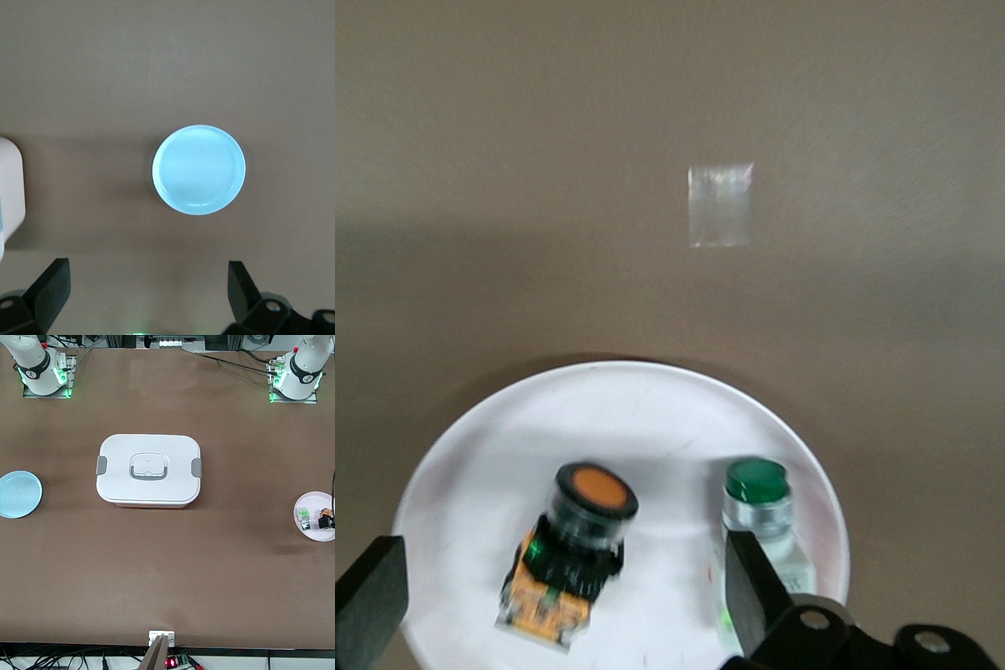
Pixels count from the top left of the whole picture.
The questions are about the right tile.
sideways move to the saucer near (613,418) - 0.014m to the right.
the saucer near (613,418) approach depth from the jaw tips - 0.054m.
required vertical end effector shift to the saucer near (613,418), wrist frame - 0.027m up.
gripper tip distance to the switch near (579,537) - 0.034m.
